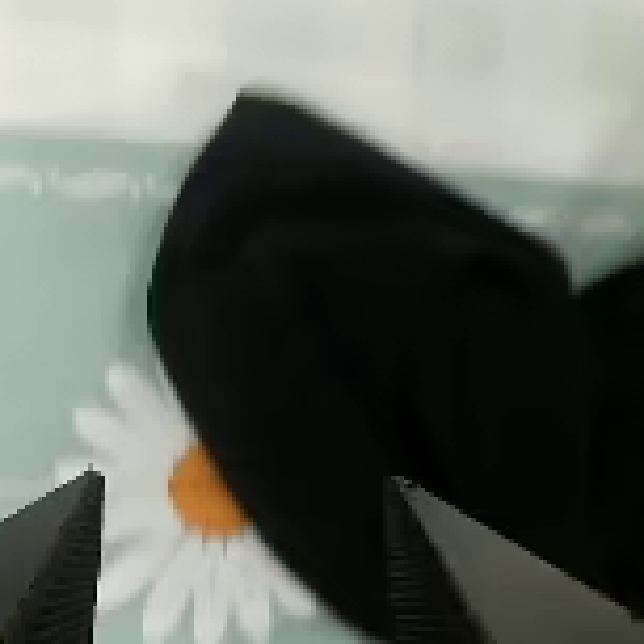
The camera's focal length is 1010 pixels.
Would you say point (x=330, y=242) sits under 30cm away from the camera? No.
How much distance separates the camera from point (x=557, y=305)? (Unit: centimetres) 41.2cm.
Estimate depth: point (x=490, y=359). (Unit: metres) 0.396m.
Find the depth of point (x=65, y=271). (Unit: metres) 0.350m.
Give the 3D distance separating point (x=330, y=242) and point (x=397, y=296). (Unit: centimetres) 3.3cm.
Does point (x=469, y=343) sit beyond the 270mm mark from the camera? Yes.
